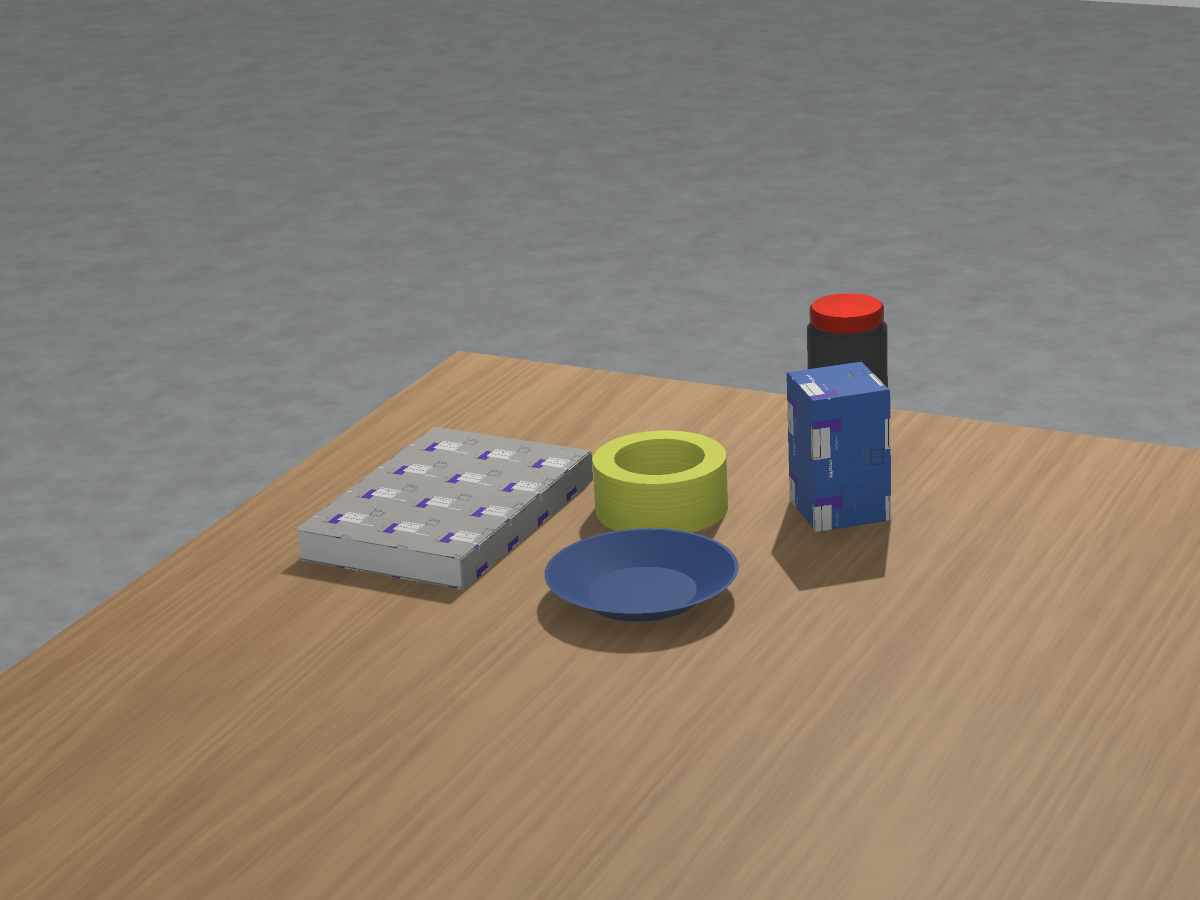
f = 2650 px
the book located at (445, 507) z distance from camera: 7.2 feet
point (695, 505) distance from viewpoint: 7.1 feet
point (634, 500) z distance from camera: 7.1 feet
the box located at (839, 446) to the plate located at (641, 573) straight line: 0.6 feet
the book located at (445, 507)–point (695, 505) distance: 0.7 feet
camera-to-plate located at (641, 573) distance: 6.9 feet
the box located at (839, 446) depth value: 7.0 feet
